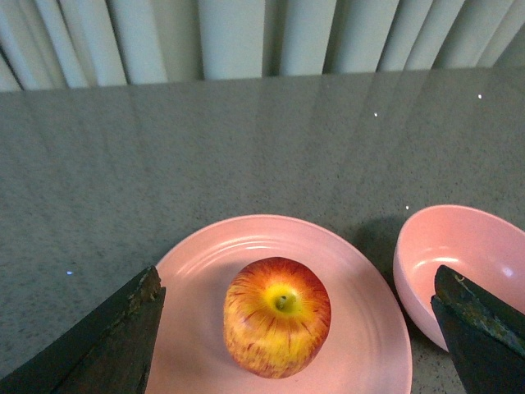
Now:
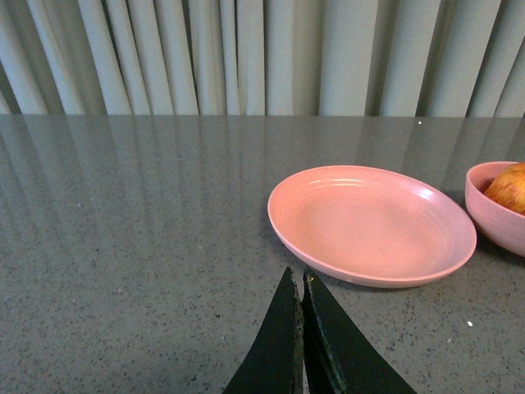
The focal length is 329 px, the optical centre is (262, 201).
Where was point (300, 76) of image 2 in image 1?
[169, 26]
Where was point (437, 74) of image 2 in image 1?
[347, 19]
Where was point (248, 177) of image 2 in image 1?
[105, 241]
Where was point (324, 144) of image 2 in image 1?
[213, 143]
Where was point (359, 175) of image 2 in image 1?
[263, 229]
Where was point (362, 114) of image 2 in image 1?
[258, 74]
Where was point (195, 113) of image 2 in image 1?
[14, 89]
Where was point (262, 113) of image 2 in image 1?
[122, 83]
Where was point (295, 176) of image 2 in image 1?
[171, 260]
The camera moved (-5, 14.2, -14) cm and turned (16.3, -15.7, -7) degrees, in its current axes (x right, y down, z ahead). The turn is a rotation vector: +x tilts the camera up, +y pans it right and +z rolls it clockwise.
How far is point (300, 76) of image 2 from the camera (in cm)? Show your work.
Same point in image 1: (169, 26)
Lens distortion: small
With the camera's turn undone = (169, 26) rotated by (-16.3, 15.7, 7) degrees = (280, 133)
Disparity in y = 133 - 76 = 57 px
Pixels from centre = 133 - 201 = -68 px
Depth = (focal length * move down - pixels from centre * move ahead) / disparity = (329 * 14.2 - (-68) * (-14)) / 57 = (4671.8 - 952) / 57 = 3719.8 / 57 = 65.3 cm
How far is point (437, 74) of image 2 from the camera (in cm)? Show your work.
Same point in image 1: (347, 19)
Lens distortion: small
With the camera's turn undone = (347, 19) rotated by (-16.3, 15.7, 7) degrees = (455, 130)
Disparity in y = 130 - 74 = 56 px
Pixels from centre = 130 - 201 = -71 px
Depth = (focal length * move down - pixels from centre * move ahead) / disparity = (329 * 14.2 - (-71) * (-14)) / 56 = (4671.8 - 994) / 56 = 3677.8 / 56 = 65.7 cm
